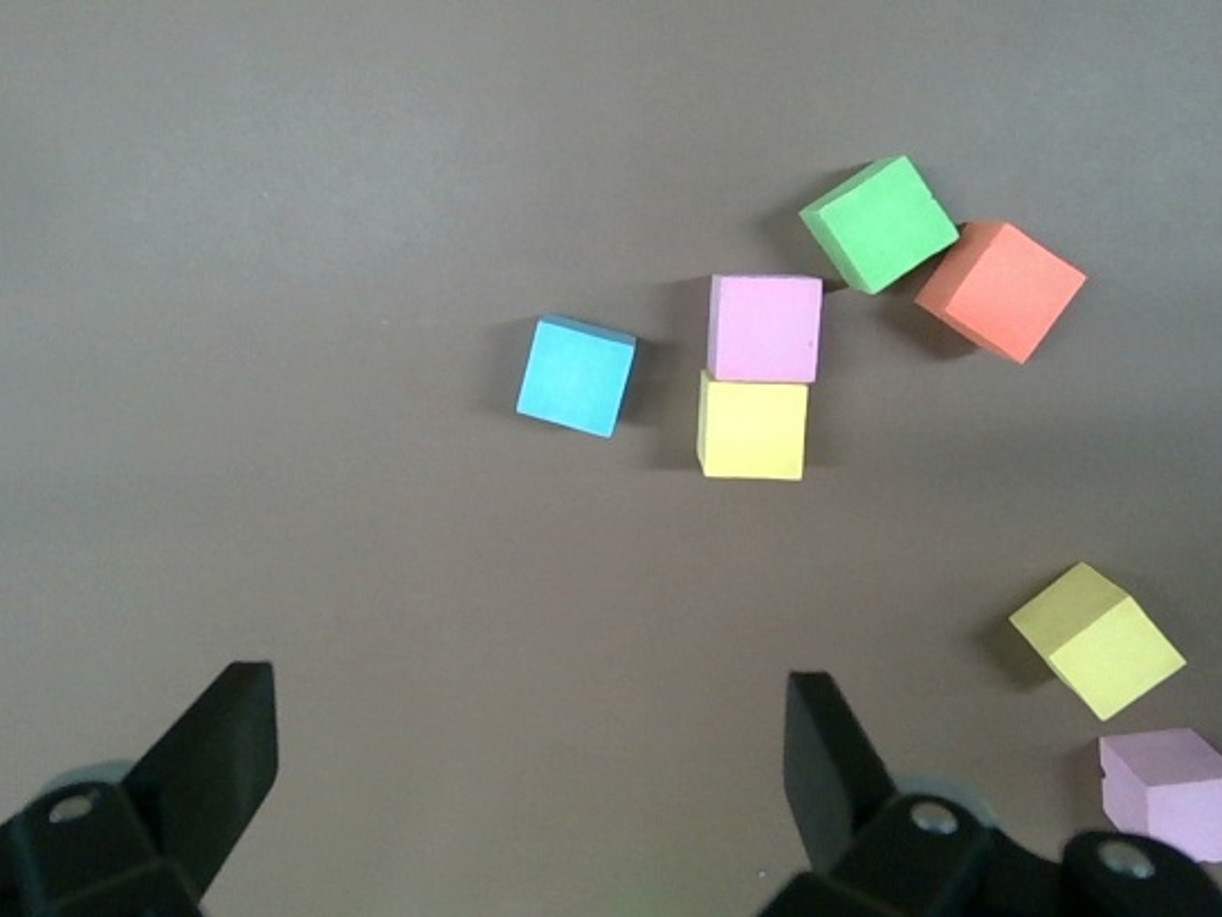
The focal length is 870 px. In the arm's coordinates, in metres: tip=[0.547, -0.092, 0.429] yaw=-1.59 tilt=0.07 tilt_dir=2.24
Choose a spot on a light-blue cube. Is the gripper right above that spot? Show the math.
Light-blue cube: pixel (576, 371)
Where the gripper would land: (605, 405)
Offset right in the picture ≈ -0.017 m
Offset up in the picture ≈ 0.021 m
Picture right, in the arm's axes = (cos(yaw), sin(yaw)) = (cos(-1.59), sin(-1.59)) = (-0.019, -1.000)
Picture up, in the arm's axes = (-sin(yaw), cos(yaw)) = (1.000, -0.019)
Move = offset right × picture right + offset up × picture up = -0.017 × (-0.019, -1.000) + 0.021 × (1.000, -0.019) = (0.021, 0.017) m
New position = tip + move = (0.547, -0.092) + (0.021, 0.017) = (0.568, -0.075) m
Distance to move = √(0.021² + 0.017²) = 0.027 m
Lined up (within 0.02 m)? 0.027 ≥ 0.02, so no
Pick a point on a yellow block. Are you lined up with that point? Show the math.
Yellow block: pixel (751, 423)
Where the gripper would land: (605, 405)
Offset right in the picture ≈ 0.089 m
Offset up in the picture ≈ -0.011 m
Picture right, in the arm's axes = (cos(yaw), sin(yaw)) = (cos(-1.59), sin(-1.59)) = (-0.019, -1.000)
Picture up, in the arm's axes = (-sin(yaw), cos(yaw)) = (1.000, -0.019)
Move = offset right × picture right + offset up × picture up = 0.089 × (-0.019, -1.000) + (-0.011) × (1.000, -0.019) = (-0.013, -0.089) m
New position = tip + move = (0.547, -0.092) + (-0.013, -0.089) = (0.534, -0.181) m
Distance to move = √((-0.013)² + (-0.089)²) = 0.090 m
Lined up (within 0.02 m)? 0.090 ≥ 0.02, so no
